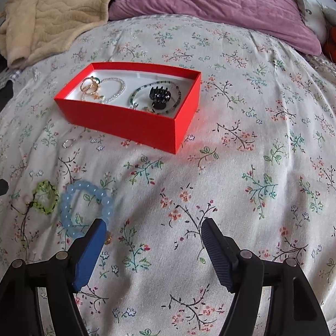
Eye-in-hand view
Next, the distance between the point at [220, 91] and the open red box at [127, 124]. Tell me briefly.
Somewhere around 15.6 centimeters.
Distance between the point at [277, 167] and the point at [205, 49] please
Tell me briefly.
It comes to 27.7 centimeters.
is the open red box at [127, 124] nearer to camera compared to the point at [62, 62]
Return a boolean.
true
How far away from the viewer does the point at [277, 167] sit? Tell me briefly.
Looks like 17.2 centimeters.
Which one is more in the foreground, the point at [220, 91] or the point at [74, 196]? Tell me briefly.
The point at [74, 196], I think.
Tell me which of the point at [287, 242] and the point at [49, 100] sits nearer to the lens. Tell me briefly.
That's the point at [287, 242].
Looking at this photo, what's the depth of the point at [205, 49]? Tell me briefly.
The depth is 28.4 centimeters.
